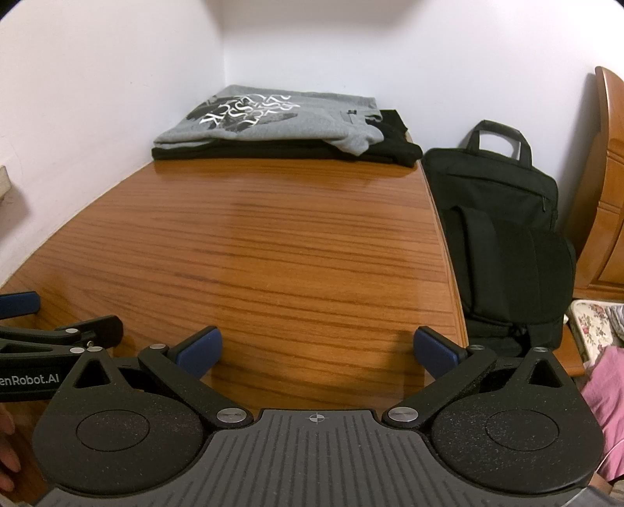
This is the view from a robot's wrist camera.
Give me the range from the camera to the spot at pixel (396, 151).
The depth is 0.292 m.
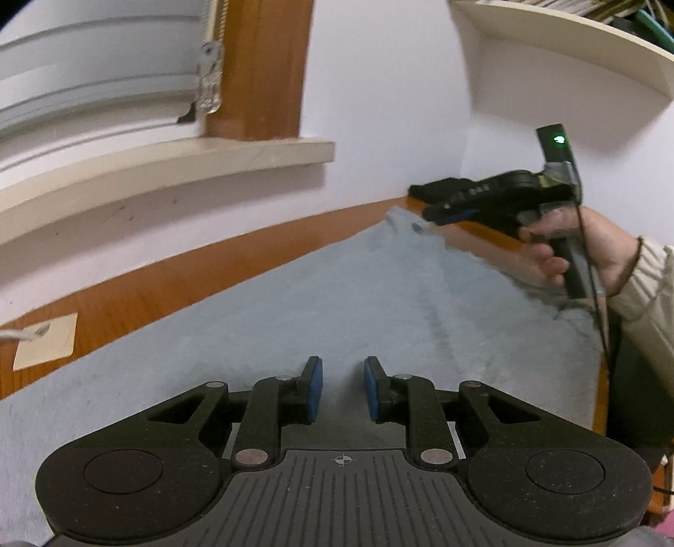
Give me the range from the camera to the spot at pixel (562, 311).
The depth is 0.277 m.
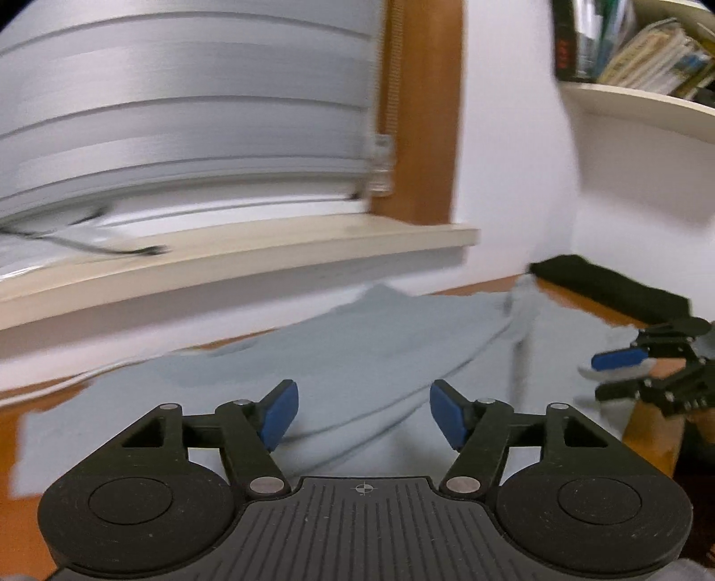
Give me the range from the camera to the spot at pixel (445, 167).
The depth is 0.437 m.
